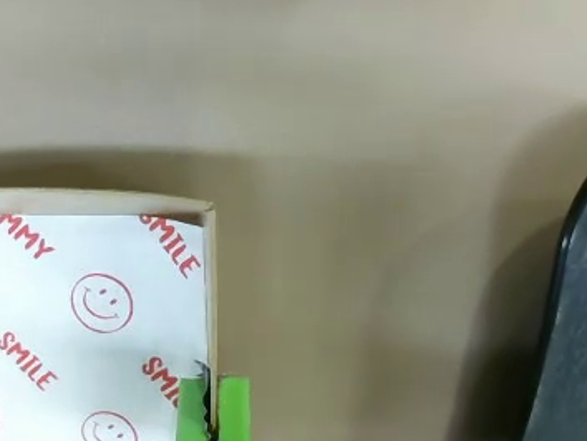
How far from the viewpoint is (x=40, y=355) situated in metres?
0.149

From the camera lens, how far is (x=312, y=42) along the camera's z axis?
0.480 feet

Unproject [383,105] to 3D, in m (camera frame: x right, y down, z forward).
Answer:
(0.023, -0.029, 0.150)

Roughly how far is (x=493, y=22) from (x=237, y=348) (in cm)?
11.2

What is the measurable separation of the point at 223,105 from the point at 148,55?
23 millimetres

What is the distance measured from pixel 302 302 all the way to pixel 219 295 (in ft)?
0.073

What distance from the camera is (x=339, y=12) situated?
0.475ft

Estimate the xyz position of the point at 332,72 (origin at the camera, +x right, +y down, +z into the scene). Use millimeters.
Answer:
(10, -37, 148)

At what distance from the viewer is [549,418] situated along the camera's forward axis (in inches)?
6.57

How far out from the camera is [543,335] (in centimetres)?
13.9

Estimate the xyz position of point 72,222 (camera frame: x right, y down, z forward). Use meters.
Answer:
(-0.055, 0.000, 0.143)

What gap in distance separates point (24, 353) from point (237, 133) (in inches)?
3.25

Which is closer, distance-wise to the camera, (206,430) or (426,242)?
(206,430)

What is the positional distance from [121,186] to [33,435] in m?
0.077

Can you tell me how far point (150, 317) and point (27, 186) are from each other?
4.8 centimetres

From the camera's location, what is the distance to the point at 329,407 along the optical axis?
16.9cm

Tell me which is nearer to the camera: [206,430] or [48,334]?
[206,430]

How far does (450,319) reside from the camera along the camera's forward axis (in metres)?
0.164

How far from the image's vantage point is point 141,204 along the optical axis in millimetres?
141

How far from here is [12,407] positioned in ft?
0.499
